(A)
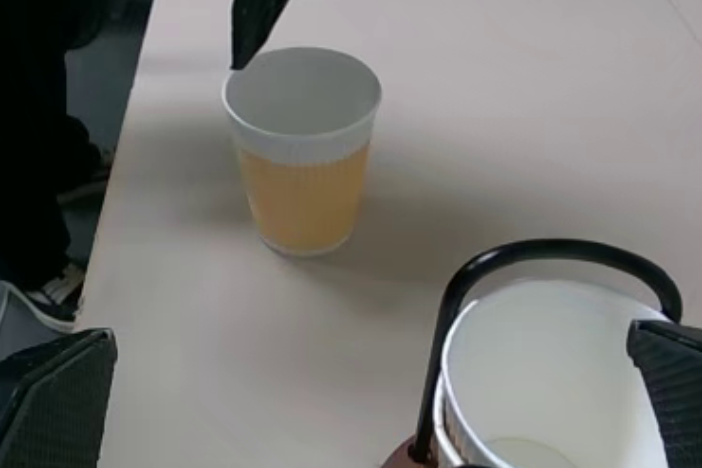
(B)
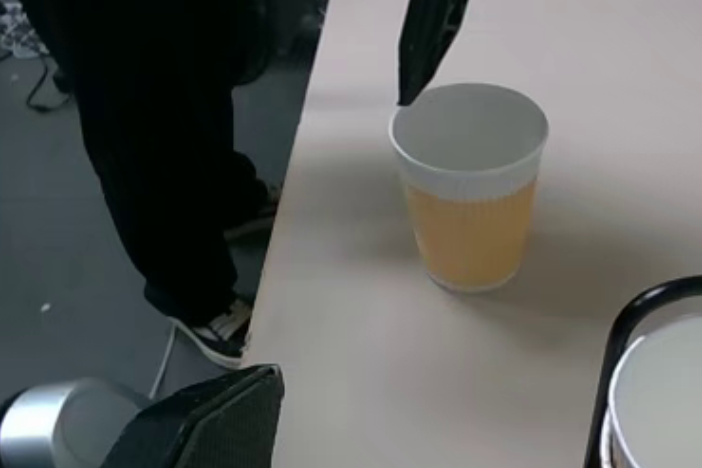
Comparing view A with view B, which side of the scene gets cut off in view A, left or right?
left

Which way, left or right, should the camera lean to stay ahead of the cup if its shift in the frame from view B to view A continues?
left

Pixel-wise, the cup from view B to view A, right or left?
left

